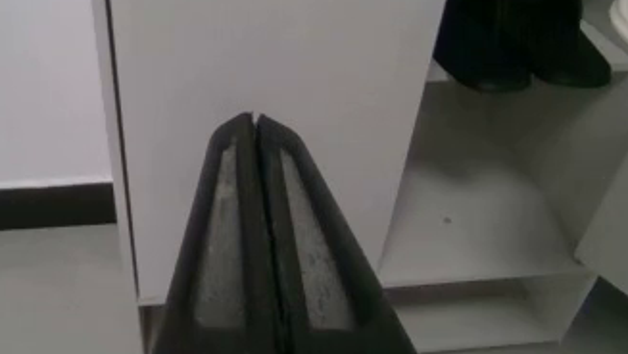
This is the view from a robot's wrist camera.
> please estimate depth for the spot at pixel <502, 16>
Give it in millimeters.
Somewhere near 608 mm.
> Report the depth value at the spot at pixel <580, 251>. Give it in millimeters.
The depth is 674 mm.
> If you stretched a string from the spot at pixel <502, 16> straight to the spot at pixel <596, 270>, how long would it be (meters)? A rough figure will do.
Approximately 0.26 m.
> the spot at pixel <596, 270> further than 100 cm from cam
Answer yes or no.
no
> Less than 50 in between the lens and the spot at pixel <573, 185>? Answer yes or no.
yes
